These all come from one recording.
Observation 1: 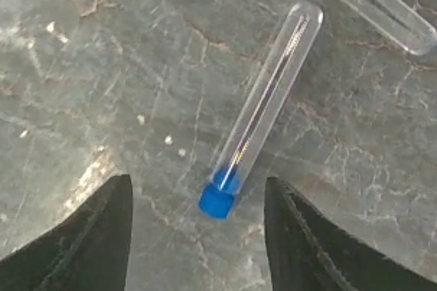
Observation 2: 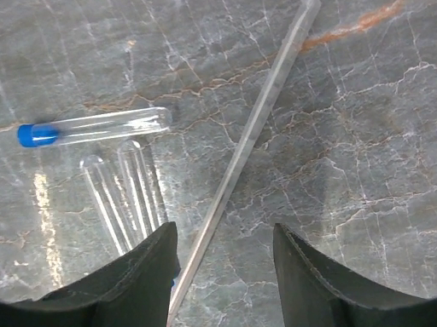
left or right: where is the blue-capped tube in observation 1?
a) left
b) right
b)

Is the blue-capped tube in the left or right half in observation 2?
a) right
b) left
b)

